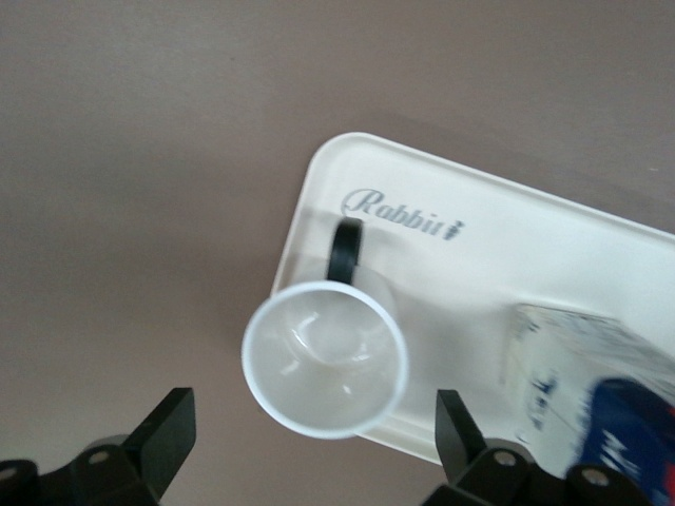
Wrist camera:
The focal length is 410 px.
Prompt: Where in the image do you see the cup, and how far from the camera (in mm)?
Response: (323, 358), 323 mm

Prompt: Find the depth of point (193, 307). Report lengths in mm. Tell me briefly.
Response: 332 mm, roughly.

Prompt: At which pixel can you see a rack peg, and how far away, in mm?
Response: I don't see a rack peg.

